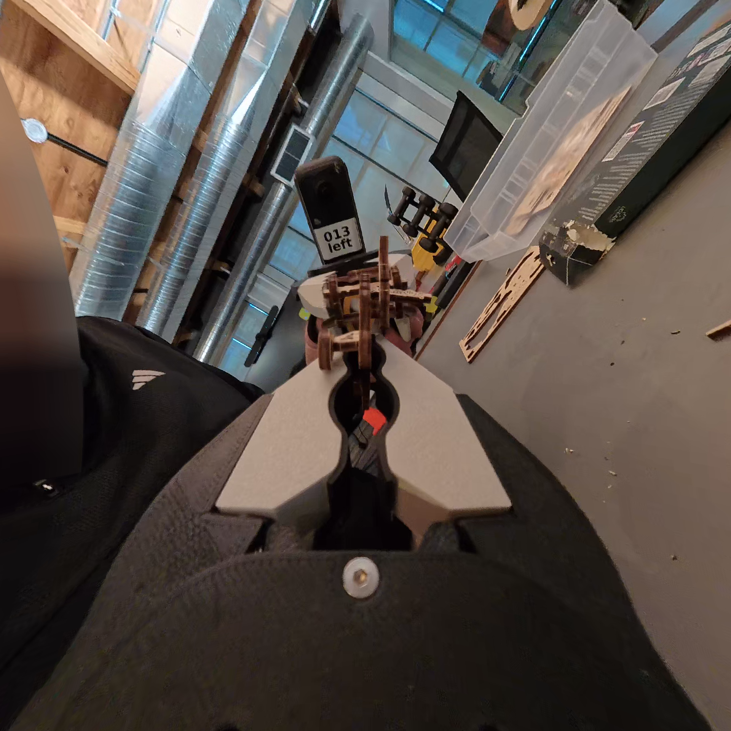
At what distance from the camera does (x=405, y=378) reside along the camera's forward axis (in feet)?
0.34

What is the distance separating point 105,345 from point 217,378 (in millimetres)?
105

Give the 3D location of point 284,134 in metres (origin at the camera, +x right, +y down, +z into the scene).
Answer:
(-1.123, -3.199, 4.256)

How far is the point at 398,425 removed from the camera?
8.4 cm

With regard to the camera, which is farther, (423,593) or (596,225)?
(596,225)

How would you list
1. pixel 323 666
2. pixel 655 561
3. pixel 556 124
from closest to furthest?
pixel 323 666 → pixel 655 561 → pixel 556 124

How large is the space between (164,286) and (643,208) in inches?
153.35

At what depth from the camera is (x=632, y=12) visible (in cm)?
340.4

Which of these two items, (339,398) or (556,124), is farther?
(556,124)

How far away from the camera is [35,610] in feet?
0.51

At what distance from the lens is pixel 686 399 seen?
0.14 meters

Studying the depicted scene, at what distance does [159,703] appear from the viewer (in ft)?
0.12

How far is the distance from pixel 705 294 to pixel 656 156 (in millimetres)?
137

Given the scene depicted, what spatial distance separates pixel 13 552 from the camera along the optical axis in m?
0.17

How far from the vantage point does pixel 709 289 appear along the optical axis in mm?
159

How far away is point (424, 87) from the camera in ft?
14.15

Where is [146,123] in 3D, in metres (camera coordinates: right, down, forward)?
(-1.592, -1.752, 2.225)

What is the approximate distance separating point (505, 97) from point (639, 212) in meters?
5.69

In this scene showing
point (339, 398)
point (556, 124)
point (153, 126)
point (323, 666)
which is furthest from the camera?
point (153, 126)

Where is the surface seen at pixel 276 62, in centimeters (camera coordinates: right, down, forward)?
(-82.4, -280.9, 284.4)

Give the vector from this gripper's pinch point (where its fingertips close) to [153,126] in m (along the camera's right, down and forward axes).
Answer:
(-1.543, -1.727, 2.080)

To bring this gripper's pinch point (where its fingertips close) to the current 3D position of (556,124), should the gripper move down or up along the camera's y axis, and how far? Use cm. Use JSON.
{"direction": "up", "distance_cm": 30.4}

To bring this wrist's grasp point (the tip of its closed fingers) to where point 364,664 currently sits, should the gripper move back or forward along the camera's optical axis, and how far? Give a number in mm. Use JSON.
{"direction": "back", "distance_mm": 112}

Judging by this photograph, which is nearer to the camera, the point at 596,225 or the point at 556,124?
the point at 596,225

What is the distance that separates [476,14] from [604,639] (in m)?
6.63

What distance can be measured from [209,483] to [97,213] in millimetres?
3322

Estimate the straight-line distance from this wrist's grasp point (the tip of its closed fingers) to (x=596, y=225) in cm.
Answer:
23.6
